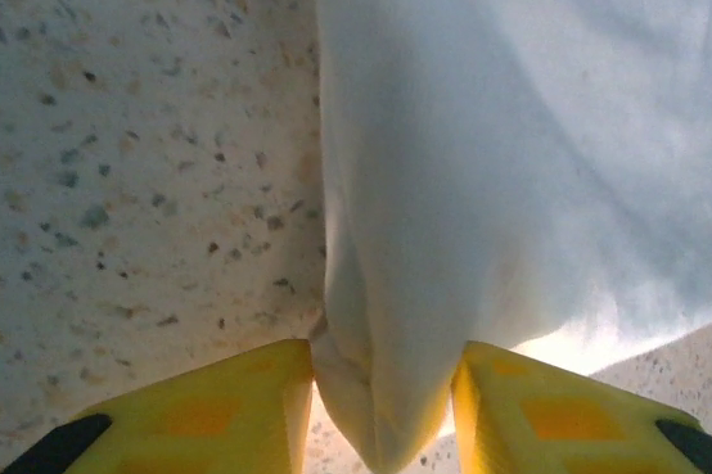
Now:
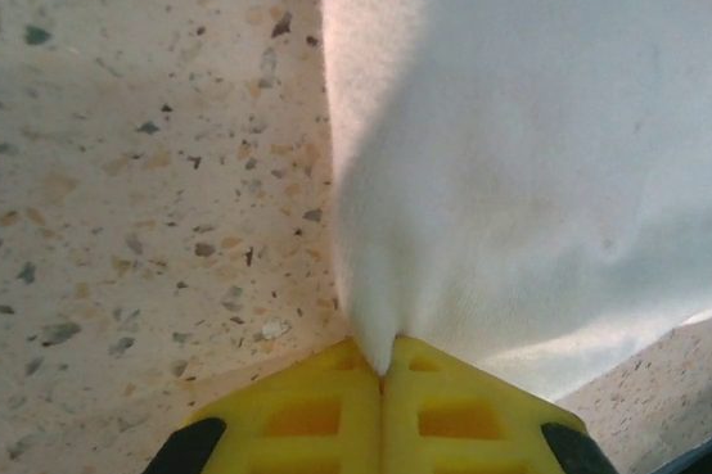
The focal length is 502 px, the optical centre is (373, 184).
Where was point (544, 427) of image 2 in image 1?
on the gripper
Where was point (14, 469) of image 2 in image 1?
out of view
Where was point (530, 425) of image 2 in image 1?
on the gripper
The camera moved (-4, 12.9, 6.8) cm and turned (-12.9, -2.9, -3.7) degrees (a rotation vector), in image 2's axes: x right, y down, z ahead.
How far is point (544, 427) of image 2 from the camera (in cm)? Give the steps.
In image 1: it moves with the camera, so can't triangulate
Depth by eye ≈ 6.1 cm
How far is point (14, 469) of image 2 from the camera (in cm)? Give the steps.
In image 1: out of view, so can't triangulate
Depth by eye ≈ 6.9 cm
